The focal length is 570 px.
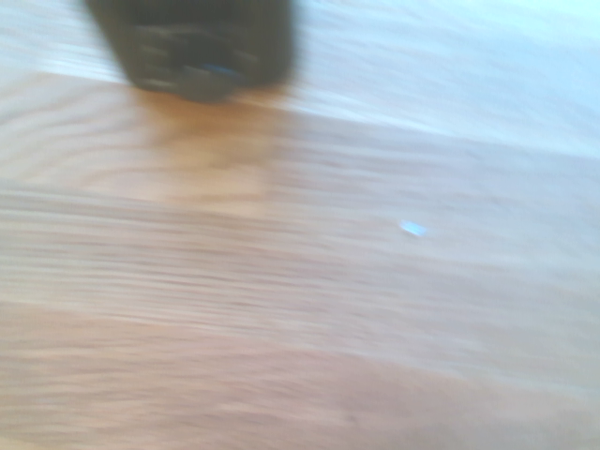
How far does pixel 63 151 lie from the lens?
247 mm

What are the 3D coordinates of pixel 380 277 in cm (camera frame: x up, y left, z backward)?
(-2.4, -3.4, -24.1)

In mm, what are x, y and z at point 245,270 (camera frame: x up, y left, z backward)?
(-21, 24, -239)

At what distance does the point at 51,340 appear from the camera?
23.1cm

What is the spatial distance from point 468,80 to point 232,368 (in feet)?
0.541

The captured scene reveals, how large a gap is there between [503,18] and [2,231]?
0.242 metres

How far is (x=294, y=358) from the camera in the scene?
23.2 cm

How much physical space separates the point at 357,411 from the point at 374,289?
0.162 ft

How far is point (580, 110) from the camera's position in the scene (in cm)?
26.1

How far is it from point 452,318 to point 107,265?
0.145m

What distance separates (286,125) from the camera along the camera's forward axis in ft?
0.834

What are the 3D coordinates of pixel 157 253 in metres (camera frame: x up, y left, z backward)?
(-0.014, 0.060, -0.239)

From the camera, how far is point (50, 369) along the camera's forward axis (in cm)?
22.9

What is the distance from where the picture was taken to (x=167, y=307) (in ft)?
0.768

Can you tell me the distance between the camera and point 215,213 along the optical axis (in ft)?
0.799

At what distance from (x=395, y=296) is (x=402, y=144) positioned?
68 millimetres

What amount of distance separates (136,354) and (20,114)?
0.381 ft

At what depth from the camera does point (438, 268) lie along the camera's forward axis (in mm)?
243
